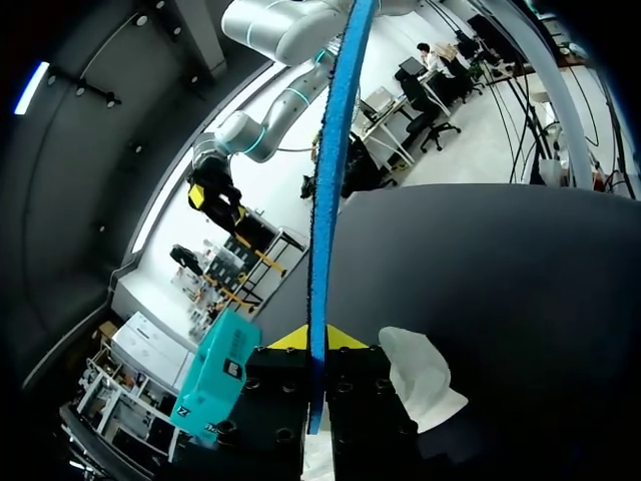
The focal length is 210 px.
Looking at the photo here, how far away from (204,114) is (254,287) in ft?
9.23

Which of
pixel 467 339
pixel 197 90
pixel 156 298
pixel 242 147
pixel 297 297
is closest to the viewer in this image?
pixel 467 339

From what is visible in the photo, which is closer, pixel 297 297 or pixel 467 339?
pixel 467 339

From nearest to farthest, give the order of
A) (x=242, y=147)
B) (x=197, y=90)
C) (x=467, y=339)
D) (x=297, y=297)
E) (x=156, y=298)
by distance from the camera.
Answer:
(x=467, y=339) → (x=242, y=147) → (x=297, y=297) → (x=197, y=90) → (x=156, y=298)

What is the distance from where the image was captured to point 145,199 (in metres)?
2.41

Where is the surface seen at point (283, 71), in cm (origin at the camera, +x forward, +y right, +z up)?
(257.7, -57.4, 286.5)

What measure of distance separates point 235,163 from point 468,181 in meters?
2.99

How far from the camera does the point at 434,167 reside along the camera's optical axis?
2.08 m

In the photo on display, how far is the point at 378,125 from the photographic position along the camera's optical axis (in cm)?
255.6

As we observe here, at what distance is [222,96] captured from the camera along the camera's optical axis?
230.1cm

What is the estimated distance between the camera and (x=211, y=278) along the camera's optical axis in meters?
2.65

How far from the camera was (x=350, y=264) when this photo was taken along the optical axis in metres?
0.54

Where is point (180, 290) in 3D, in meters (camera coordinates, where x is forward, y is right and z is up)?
(3.069, -2.405, -0.772)

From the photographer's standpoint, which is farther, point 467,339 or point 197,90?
point 197,90

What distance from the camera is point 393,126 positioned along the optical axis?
3.06 meters

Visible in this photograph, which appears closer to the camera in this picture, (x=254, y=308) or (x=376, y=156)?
(x=254, y=308)

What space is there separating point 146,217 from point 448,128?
4.46 m

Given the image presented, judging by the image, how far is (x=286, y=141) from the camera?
114.73 inches

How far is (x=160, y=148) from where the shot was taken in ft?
7.40

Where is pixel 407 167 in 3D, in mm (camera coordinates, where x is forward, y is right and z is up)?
(2752, 1287, 1136)

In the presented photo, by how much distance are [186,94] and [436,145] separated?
145.50 inches

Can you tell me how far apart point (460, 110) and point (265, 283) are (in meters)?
4.34

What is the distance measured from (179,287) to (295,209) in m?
2.42
